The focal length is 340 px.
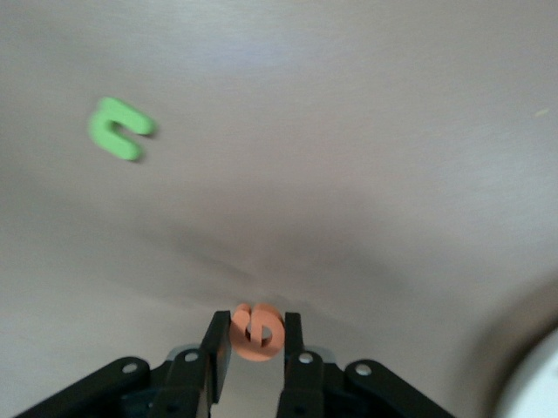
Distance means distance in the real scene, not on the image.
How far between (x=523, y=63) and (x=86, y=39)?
21.1cm

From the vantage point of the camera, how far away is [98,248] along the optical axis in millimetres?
182

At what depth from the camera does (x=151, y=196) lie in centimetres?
17.6

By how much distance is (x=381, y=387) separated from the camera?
99 millimetres

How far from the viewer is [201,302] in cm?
19.2

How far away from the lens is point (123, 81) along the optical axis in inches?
6.37

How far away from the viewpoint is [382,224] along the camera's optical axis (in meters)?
0.183

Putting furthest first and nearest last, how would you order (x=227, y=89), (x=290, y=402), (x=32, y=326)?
(x=32, y=326) > (x=227, y=89) > (x=290, y=402)

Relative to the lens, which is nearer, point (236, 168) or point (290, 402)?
point (290, 402)

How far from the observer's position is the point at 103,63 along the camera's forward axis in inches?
6.28

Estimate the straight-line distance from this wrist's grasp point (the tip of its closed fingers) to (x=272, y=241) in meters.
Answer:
0.047

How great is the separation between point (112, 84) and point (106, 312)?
124mm

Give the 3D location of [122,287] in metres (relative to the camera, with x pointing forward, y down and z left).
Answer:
(0.188, 0.043, 0.089)

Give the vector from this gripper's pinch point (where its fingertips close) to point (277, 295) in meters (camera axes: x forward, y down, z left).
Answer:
(0.028, -0.011, -0.009)

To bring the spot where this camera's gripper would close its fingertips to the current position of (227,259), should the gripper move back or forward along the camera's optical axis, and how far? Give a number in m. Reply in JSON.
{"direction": "forward", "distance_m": 0.022}

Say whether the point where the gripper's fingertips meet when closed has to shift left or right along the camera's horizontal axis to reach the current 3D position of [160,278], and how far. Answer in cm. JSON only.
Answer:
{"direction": "left", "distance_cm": 5.6}

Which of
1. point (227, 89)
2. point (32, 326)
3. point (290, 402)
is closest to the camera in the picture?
point (290, 402)

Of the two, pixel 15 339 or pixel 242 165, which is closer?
pixel 242 165

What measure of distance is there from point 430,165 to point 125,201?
0.526 feet

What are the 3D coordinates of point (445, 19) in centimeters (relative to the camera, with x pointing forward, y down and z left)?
(15.9, -9.1, -7.8)

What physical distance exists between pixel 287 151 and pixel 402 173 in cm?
6.1

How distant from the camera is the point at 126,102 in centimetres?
16.4

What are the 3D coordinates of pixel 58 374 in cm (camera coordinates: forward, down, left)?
(20.0, 9.8, 13.3)

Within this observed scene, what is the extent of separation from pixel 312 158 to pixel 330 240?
0.046 meters

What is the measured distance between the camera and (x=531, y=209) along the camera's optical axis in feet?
0.601

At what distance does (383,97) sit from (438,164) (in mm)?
46

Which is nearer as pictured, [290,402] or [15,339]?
[290,402]
